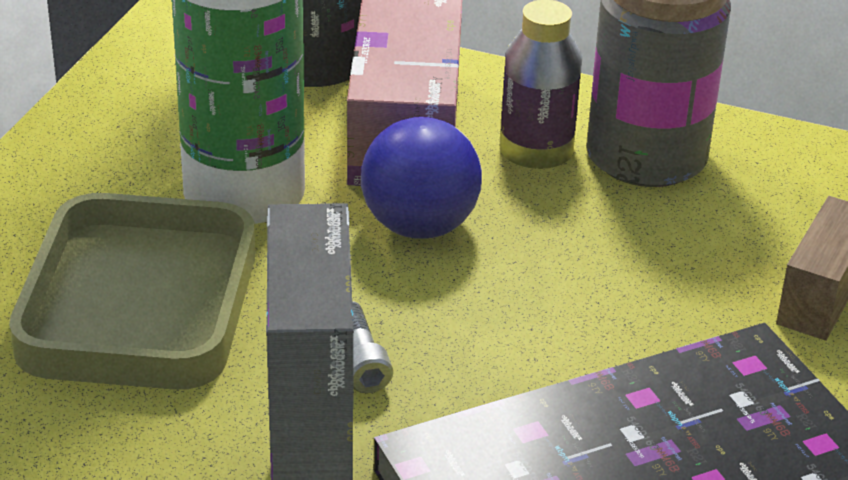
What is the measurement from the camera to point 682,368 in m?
0.973

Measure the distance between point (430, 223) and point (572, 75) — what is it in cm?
14.4

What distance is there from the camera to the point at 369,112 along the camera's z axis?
110.6 centimetres

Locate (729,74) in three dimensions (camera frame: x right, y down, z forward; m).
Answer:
(0.272, -0.148, 1.614)

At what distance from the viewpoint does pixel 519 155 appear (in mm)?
1159

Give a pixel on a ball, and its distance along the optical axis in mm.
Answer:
(421, 177), 1050 mm

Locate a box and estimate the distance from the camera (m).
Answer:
[309,342], 0.779 m

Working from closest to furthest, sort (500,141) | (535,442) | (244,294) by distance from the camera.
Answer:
(535,442) < (244,294) < (500,141)

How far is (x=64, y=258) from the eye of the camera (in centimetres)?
106.8

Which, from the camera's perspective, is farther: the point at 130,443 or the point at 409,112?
the point at 409,112

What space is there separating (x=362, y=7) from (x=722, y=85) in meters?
0.531

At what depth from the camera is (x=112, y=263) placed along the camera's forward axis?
3.497ft

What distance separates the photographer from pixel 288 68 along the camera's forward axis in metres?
1.055

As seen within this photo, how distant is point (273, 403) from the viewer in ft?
2.622

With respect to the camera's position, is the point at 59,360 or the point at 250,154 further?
the point at 250,154

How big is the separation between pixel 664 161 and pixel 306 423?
40.2 centimetres

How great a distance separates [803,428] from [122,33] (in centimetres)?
58.7

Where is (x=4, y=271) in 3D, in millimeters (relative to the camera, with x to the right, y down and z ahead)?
(-246, 18, 1062)

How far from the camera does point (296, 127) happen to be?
108.8cm
